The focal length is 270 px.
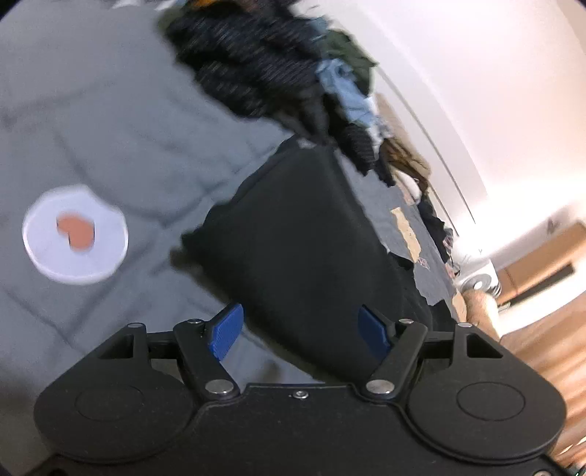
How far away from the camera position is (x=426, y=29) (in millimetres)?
1210

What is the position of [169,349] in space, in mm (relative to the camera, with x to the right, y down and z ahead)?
(-46, 38, 83)

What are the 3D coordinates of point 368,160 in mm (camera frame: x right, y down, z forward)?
(197, -235, 755)

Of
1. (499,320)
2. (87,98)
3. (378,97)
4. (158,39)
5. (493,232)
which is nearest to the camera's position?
(87,98)

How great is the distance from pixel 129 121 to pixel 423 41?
183.2 centimetres

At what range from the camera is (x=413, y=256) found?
2.737 feet

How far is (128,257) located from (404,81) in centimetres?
178.3

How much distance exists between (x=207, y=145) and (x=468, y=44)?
1.93m

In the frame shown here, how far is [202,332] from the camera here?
93 millimetres

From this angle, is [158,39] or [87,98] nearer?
[87,98]

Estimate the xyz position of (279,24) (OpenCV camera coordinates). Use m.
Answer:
(-0.032, -0.326, 0.316)

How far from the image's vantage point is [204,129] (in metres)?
0.27

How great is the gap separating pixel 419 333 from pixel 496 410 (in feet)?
0.16

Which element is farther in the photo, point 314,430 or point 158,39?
point 158,39

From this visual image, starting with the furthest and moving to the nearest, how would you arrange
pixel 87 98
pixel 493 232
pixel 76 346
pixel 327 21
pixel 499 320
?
pixel 493 232 > pixel 499 320 > pixel 327 21 > pixel 87 98 > pixel 76 346

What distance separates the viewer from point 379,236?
0.60 m

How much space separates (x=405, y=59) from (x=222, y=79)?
158.0 cm

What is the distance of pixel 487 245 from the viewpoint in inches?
73.28

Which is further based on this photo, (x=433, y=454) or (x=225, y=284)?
(x=225, y=284)

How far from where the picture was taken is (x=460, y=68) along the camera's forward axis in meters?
1.29

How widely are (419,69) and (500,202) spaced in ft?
3.75

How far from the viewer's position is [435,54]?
4.200 feet

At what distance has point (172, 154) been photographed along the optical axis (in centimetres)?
21.9
